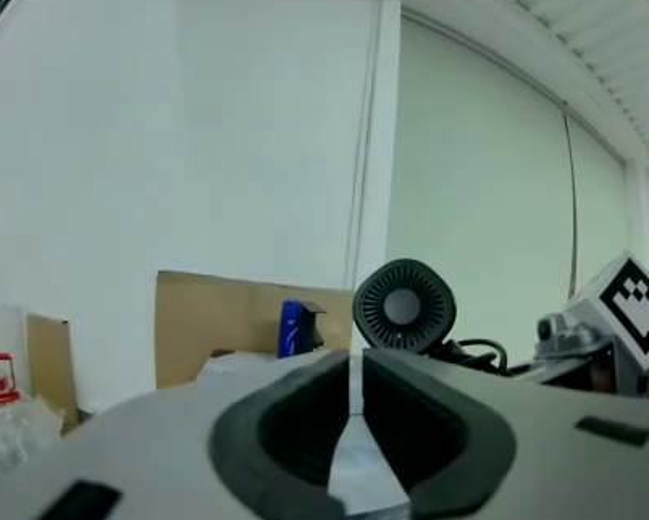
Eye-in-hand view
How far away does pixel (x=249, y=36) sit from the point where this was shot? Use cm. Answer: 67.7 centimetres
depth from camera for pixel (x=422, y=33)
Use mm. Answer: 972 millimetres
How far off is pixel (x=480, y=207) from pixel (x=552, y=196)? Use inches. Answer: 30.6 inches
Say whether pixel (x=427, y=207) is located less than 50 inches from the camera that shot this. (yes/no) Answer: Yes
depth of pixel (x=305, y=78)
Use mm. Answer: 724 millimetres
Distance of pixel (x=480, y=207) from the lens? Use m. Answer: 1.071 metres
